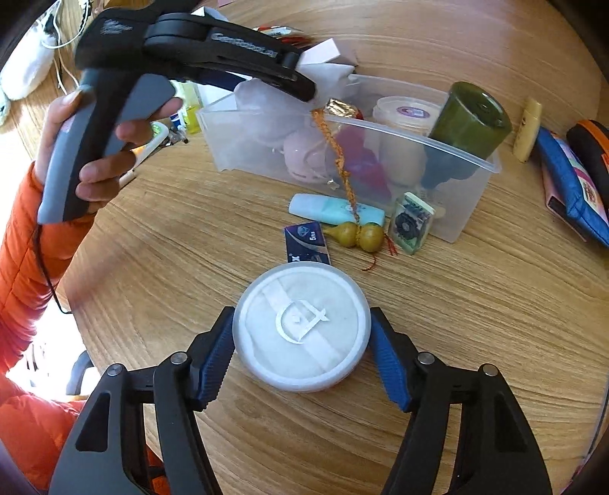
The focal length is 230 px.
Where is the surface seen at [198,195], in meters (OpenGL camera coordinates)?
(-0.109, 0.061, -0.229)

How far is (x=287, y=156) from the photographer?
18.4 centimetres

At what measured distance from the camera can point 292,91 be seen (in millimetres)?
140

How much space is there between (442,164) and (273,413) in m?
0.17

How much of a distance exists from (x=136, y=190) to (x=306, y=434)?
0.35 meters

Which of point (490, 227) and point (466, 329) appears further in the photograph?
point (490, 227)

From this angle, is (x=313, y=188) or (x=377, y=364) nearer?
(x=377, y=364)

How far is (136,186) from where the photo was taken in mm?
279

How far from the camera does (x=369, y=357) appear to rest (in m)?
0.12

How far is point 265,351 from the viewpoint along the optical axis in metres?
0.10

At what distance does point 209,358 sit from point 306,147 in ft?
0.50

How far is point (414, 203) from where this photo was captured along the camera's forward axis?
135 millimetres

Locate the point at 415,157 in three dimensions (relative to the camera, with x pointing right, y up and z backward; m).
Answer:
(0.068, 0.056, -0.119)

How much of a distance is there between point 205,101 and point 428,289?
0.45 m

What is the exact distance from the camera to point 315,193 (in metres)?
0.20

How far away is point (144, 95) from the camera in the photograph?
0.09m

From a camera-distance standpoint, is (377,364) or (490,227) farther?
(490,227)

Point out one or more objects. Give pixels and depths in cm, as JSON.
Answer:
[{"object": "pale wood-grain desk", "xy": [160, 267], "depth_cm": 17.4}, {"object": "round white plastic puff case", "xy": [303, 328], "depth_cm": 10.2}]
